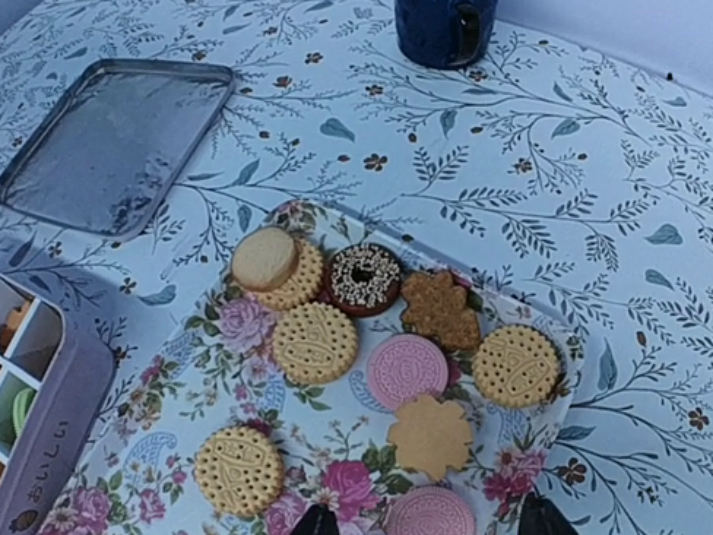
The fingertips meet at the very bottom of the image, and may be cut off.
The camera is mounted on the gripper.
The straight-line distance between the gripper tips and the cookie at column 238, row 464 is 7 inches.
The sideways correction needed to align the end effector with the tray at column 98, row 164 is 10 inches to the left.
To be level with the tray at column 98, row 164, the gripper must still advance 11 inches.
